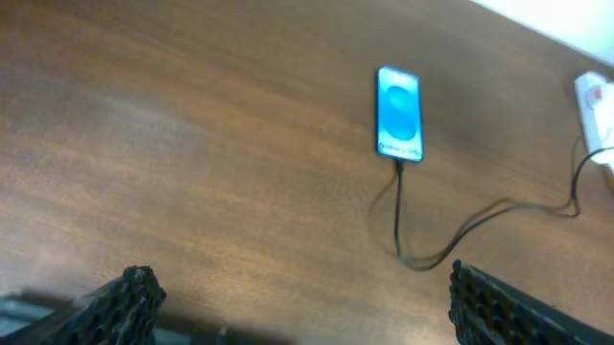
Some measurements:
Query: If you measured from the camera, would point x=47, y=103 or point x=599, y=80 be closer?
Result: That would be point x=47, y=103.
Query: Which has more distance from the camera: point x=172, y=200 or point x=551, y=101?
Result: Point x=551, y=101 is farther.
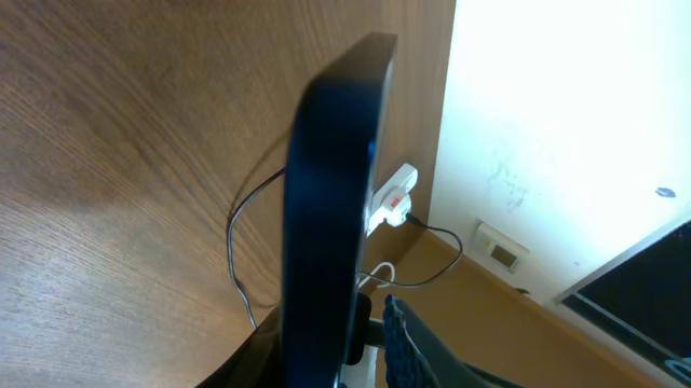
Query: If you measured from the camera, would point x=256, y=205 or point x=500, y=60 be closer?
Result: That would be point x=256, y=205.
Query: Which has more distance from the camera: point x=296, y=98 or point x=503, y=202?
Result: Point x=503, y=202 is farther.
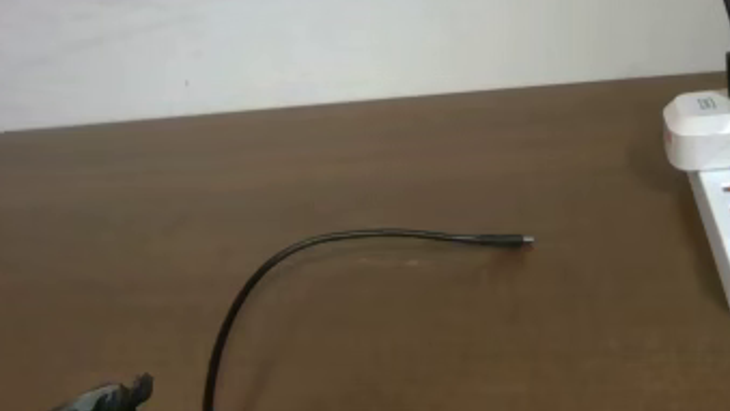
Query: If you measured from the camera, would point x=298, y=229 or point x=418, y=375 be closer?
Result: That would be point x=418, y=375.
Query: Which has more distance from the camera: point x=722, y=409 or point x=203, y=392?
Result: Point x=203, y=392 is farther.
